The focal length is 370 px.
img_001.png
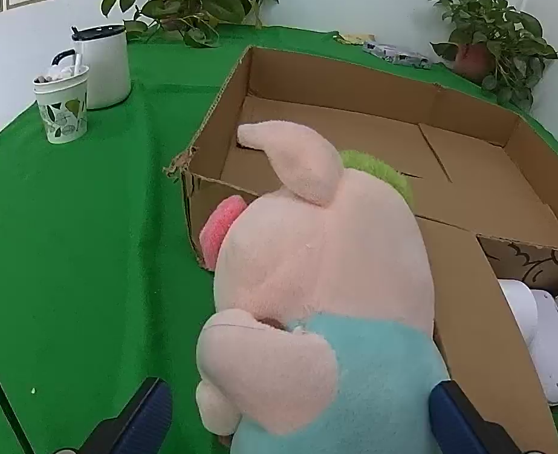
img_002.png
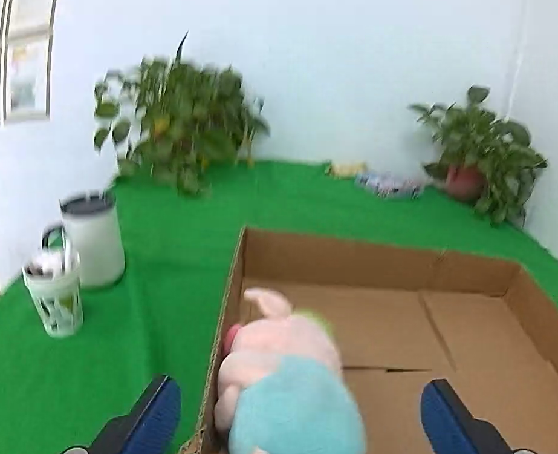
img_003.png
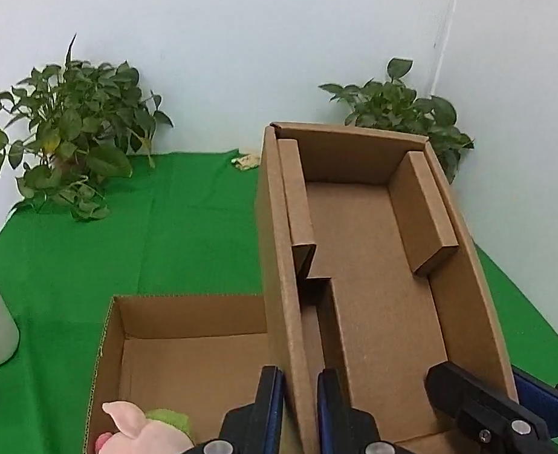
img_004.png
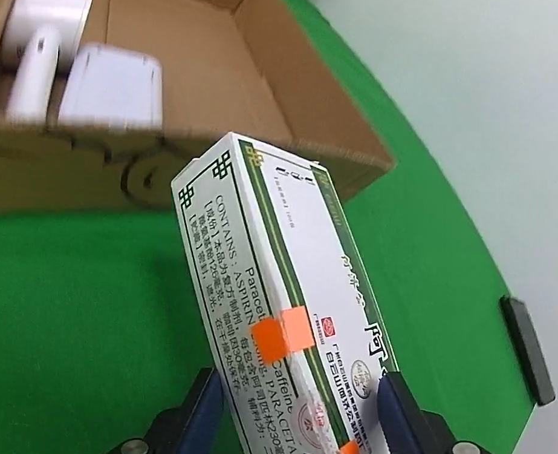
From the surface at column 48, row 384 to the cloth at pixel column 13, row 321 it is 3.3 cm.
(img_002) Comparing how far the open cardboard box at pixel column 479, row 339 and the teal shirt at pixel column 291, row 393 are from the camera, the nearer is the teal shirt.
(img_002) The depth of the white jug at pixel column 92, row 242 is 44.0 cm.
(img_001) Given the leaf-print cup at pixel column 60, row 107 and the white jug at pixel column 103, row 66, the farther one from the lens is the white jug.
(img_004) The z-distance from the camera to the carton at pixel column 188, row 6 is 38.8 cm.
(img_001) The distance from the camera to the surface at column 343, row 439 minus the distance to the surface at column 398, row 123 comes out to -40.3 cm.
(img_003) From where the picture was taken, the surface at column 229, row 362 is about 45.9 cm away.
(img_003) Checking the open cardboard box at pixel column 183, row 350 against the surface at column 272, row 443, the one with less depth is the surface at column 272, row 443.
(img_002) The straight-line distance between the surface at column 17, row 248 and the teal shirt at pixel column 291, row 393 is 158.5 cm.
